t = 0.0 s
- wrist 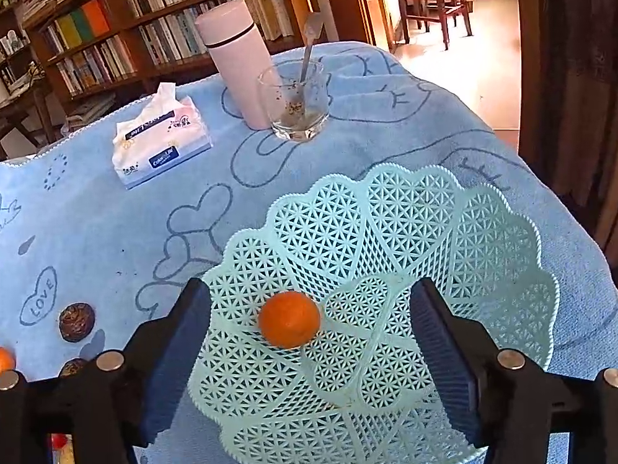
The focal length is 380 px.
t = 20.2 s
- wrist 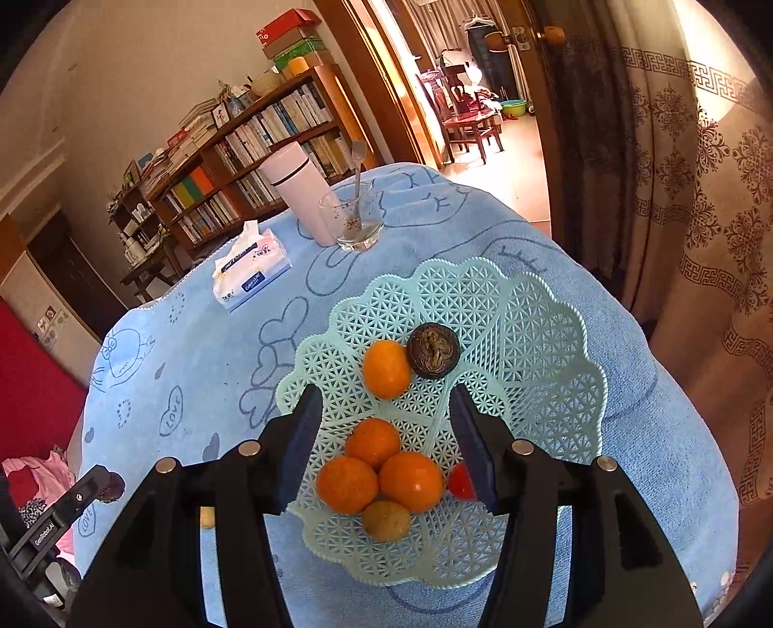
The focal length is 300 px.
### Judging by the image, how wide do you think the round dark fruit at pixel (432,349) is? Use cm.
4.0

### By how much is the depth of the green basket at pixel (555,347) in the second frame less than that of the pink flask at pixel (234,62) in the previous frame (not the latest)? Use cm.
25.6

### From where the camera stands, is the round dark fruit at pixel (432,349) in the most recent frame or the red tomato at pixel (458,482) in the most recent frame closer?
red tomato

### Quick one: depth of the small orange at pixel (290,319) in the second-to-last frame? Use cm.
22.6

